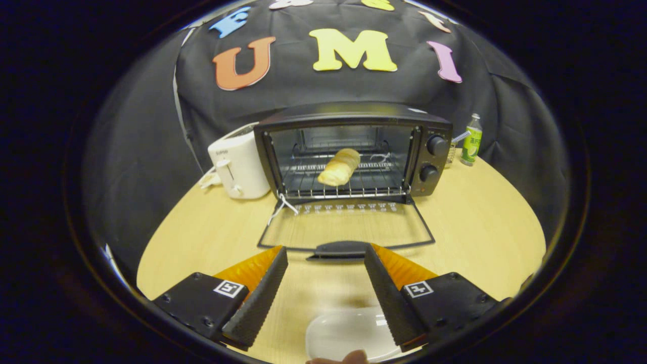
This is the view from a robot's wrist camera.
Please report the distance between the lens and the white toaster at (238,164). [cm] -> 29.0
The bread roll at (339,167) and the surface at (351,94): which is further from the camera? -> surface at (351,94)
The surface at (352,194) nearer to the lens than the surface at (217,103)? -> Yep.
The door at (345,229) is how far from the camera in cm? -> 26.2
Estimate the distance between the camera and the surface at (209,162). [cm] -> 68.9
